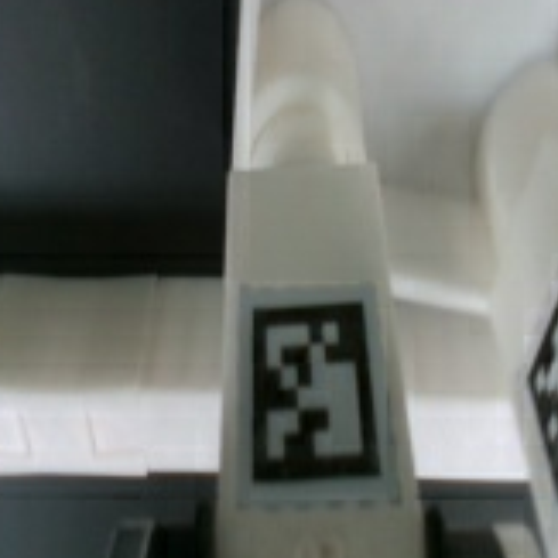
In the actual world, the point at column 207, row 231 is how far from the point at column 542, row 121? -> 9.8cm
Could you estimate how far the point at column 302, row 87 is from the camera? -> 10.7cm
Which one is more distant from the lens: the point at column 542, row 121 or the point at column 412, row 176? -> the point at column 412, row 176
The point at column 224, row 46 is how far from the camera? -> 15.1cm
